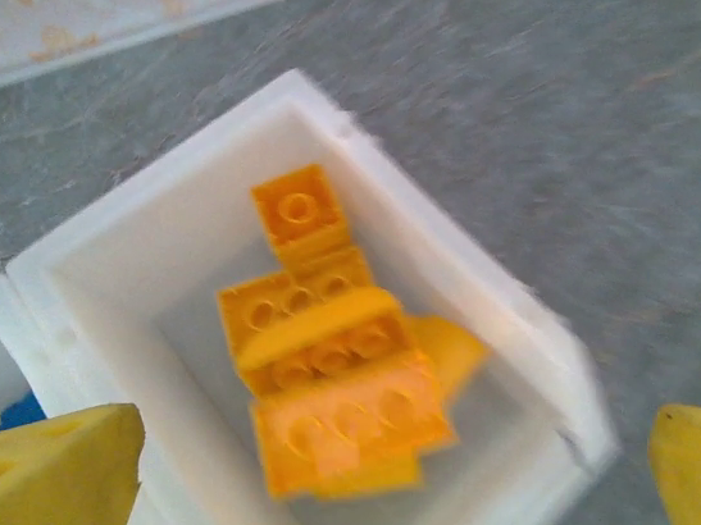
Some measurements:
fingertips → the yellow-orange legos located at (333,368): 9.6 centimeters.
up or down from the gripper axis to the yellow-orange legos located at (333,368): Down.
